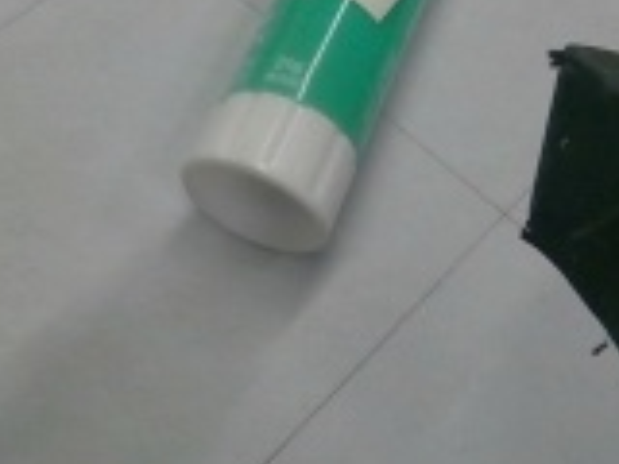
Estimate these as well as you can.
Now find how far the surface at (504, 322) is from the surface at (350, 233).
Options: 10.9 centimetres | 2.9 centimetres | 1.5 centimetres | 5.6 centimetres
2.9 centimetres

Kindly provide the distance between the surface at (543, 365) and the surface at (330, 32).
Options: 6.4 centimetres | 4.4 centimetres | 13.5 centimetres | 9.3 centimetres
6.4 centimetres

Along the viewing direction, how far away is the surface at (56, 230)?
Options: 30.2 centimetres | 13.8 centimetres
13.8 centimetres

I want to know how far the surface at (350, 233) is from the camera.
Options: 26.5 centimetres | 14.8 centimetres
14.8 centimetres

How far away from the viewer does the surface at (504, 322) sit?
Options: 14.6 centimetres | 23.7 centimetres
14.6 centimetres

